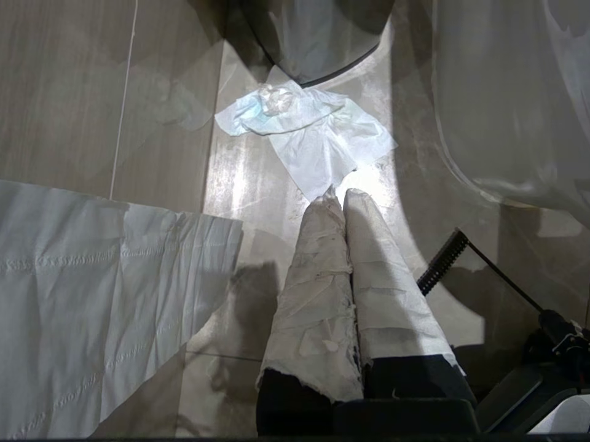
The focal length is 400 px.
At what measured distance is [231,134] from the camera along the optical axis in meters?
0.65

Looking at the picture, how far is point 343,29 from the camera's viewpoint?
0.50 metres

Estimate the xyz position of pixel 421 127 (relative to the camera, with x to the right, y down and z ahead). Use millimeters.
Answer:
(206, -152, 639)

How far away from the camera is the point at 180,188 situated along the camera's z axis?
0.54m

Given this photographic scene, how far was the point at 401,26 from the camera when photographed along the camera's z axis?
2.113 feet

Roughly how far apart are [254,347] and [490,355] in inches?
15.10

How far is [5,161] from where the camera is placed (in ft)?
0.80

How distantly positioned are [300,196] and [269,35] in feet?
0.79

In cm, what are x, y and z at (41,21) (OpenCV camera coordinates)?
(-16.5, -13.0, 25.7)

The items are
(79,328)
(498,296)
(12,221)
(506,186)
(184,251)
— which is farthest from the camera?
(498,296)

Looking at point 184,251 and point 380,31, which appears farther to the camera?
point 380,31

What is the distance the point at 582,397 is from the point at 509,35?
0.35 m

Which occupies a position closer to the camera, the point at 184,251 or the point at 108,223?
the point at 108,223

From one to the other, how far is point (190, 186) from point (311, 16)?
0.917ft

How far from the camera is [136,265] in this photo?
216 mm

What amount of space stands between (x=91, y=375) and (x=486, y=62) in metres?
0.47

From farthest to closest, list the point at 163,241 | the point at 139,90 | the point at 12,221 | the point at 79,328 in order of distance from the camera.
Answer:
the point at 139,90, the point at 163,241, the point at 79,328, the point at 12,221

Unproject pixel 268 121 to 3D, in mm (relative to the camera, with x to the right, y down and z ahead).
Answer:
(-43, -161, 639)

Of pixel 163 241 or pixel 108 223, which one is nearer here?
pixel 108 223

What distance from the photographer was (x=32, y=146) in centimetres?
26.2

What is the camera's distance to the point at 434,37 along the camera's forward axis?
2.100ft

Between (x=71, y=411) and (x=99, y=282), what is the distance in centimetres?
5.6

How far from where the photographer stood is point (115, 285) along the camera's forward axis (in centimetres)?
19.6
